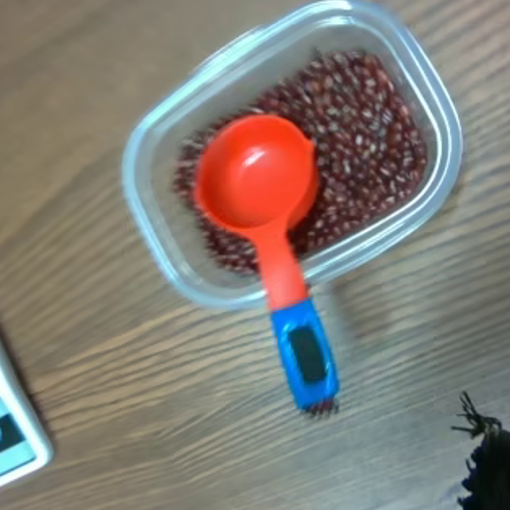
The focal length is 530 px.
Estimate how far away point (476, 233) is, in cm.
29.3
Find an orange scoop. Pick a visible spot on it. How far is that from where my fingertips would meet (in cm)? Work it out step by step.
Where the fingertips would meet: pixel (220, 456), depth ≈ 9.5 cm
Orange scoop: pixel (255, 168), depth ≈ 29.5 cm
Forward = object depth − fingertip depth = 29.5 − 9.5 = 20.0 cm
Right of the fingertips ≈ 2.0 cm
Down from the fingertips ≈ -8.7 cm
Straight-line distance = √(forward² + right² + down²) = √(20.0² + 2.0² + (-8.7)²) = 21.9 cm
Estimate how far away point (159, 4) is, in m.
0.345
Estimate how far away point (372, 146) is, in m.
0.283
